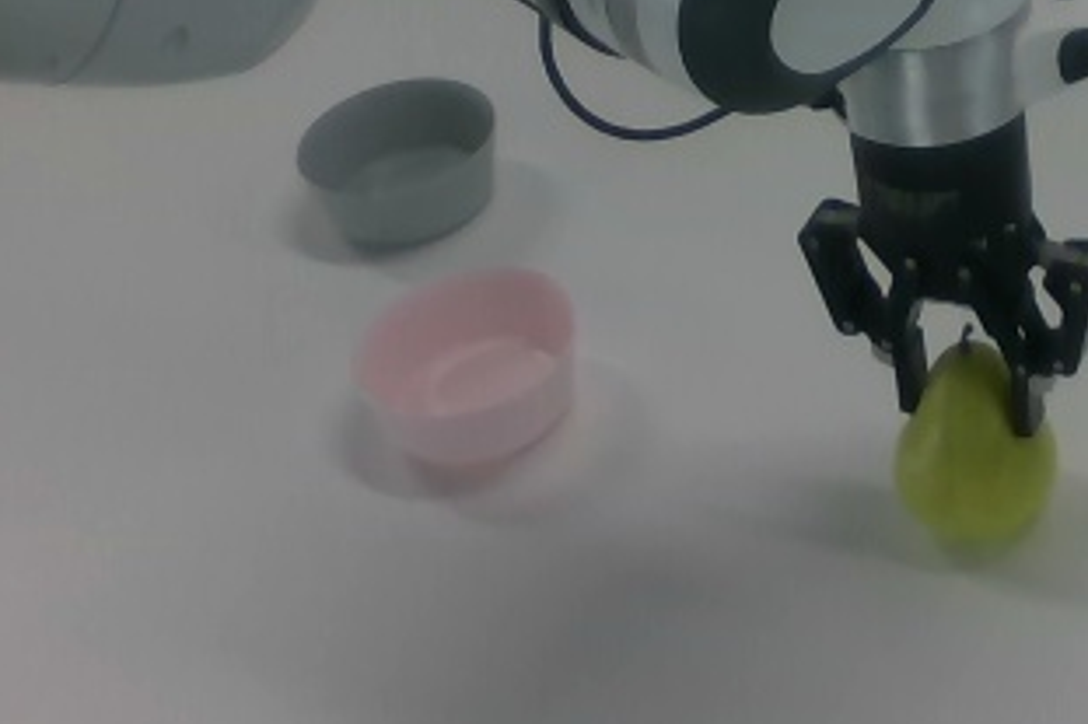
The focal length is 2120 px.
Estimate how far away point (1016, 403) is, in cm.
94.8
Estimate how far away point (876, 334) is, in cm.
96.0
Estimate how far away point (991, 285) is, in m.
0.914
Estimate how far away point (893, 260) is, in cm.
91.9
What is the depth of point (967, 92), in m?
0.835
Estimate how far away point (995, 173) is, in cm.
86.9
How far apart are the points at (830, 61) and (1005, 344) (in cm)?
22.4
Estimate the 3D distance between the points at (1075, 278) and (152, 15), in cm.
43.8
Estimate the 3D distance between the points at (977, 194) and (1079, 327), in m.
0.082
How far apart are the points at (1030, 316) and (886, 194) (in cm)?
10.9
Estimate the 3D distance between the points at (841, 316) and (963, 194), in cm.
12.3
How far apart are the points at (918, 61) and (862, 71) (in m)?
0.025
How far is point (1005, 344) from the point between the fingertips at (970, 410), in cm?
6.3
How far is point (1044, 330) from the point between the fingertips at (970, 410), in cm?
6.4
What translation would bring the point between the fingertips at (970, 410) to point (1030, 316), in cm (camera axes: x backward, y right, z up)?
3.8, 2.3, 4.8
